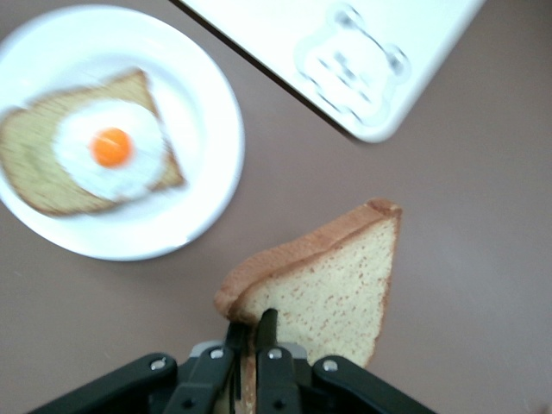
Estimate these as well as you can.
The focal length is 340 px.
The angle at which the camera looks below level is 79 degrees.
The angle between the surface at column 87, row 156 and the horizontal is 14 degrees.
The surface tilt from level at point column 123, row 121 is 26 degrees.
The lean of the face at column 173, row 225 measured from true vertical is 70 degrees.
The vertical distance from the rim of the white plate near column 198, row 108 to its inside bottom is 2 cm.
